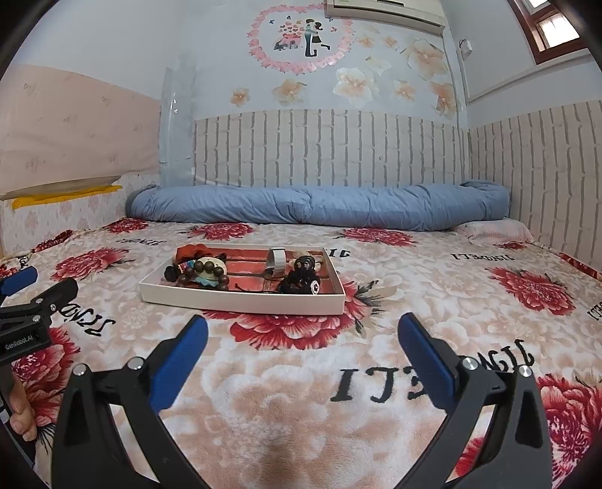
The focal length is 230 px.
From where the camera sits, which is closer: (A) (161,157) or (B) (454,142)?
(B) (454,142)

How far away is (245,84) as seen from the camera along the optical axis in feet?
3.90

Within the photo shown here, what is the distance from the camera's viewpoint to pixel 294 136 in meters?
1.27

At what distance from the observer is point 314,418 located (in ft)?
0.51

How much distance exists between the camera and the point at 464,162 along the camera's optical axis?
1.19m

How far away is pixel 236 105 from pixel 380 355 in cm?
151.5

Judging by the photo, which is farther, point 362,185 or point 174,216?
point 362,185

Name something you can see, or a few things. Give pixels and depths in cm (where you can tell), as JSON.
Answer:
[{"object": "tray", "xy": [240, 297], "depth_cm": 31.1}, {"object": "beads", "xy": [205, 272], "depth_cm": 38.6}, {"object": "white band", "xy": [276, 257]}]

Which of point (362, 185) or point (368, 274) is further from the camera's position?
point (362, 185)

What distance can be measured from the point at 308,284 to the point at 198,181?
133.0 centimetres

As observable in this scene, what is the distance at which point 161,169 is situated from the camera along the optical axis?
1302mm

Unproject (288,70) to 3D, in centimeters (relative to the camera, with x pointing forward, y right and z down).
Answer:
(114.6, -8.6, -111.1)

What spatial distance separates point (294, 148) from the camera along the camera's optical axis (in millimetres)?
1290

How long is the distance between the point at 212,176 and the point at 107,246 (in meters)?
0.89

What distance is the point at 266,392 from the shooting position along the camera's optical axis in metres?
0.19

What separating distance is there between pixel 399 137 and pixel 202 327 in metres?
1.46

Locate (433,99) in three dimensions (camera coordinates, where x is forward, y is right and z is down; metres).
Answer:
(1.097, 0.851, -0.952)

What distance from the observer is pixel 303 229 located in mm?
871
